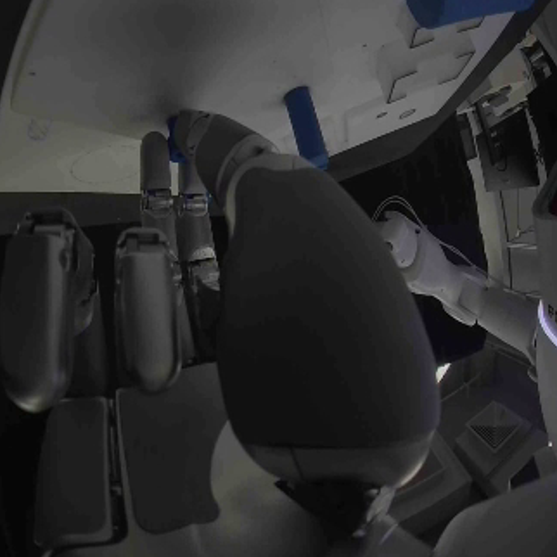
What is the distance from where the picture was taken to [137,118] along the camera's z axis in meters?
0.084

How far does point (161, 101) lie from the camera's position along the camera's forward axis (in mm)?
81

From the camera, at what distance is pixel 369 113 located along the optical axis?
203mm

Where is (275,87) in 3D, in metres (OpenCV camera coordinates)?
(0.001, -0.080, 0.106)

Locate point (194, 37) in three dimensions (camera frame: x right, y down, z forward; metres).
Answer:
(-0.027, -0.066, 0.057)

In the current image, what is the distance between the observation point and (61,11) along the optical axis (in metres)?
0.024

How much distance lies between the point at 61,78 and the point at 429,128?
58.7cm

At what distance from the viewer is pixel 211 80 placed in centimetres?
8.3

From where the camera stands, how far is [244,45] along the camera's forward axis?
0.071 meters

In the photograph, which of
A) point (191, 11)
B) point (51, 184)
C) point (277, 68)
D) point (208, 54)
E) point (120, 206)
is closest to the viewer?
point (191, 11)

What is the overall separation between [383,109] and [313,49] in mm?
153

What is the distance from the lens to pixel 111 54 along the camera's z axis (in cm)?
4.6

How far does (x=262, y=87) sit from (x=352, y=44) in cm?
6.2

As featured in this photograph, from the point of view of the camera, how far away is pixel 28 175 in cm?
9.0

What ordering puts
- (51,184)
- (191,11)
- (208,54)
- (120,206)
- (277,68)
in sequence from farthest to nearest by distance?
(120,206) > (51,184) > (277,68) > (208,54) > (191,11)

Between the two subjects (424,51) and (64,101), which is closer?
(64,101)

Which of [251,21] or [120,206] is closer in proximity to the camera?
[251,21]

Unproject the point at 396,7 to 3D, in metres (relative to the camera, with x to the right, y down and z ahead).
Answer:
(0.071, -0.109, 0.082)

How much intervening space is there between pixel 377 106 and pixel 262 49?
0.167 meters

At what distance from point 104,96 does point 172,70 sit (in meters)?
0.029

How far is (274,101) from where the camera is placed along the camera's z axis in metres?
0.119

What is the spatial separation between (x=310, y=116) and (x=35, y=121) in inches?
5.93
